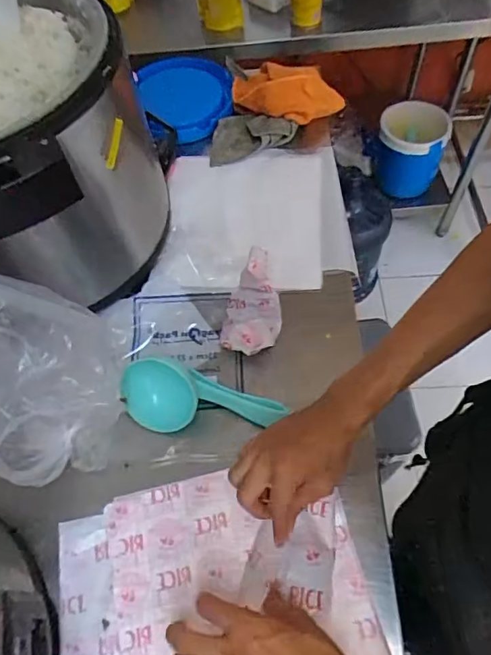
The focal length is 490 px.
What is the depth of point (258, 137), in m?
0.855
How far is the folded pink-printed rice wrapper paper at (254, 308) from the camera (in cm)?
63.9
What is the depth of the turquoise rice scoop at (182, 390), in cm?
60.6
